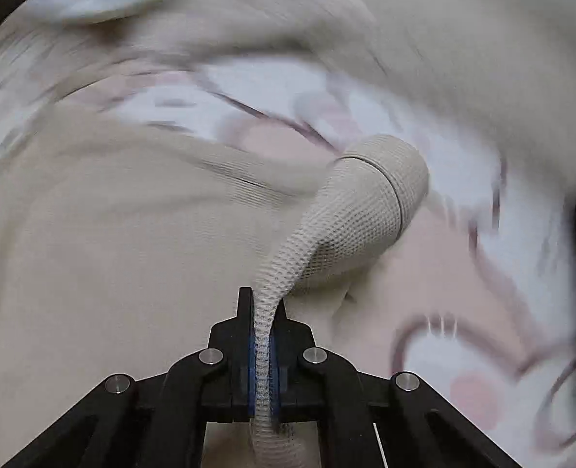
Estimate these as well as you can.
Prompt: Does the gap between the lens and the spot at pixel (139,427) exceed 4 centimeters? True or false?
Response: true

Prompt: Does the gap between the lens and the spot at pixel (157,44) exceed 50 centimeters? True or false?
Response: false

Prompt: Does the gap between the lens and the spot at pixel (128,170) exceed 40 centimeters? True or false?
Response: false

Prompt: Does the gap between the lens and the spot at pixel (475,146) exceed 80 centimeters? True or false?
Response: false

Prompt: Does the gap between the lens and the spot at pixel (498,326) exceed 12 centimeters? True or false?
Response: true

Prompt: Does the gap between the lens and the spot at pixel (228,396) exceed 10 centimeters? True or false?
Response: false

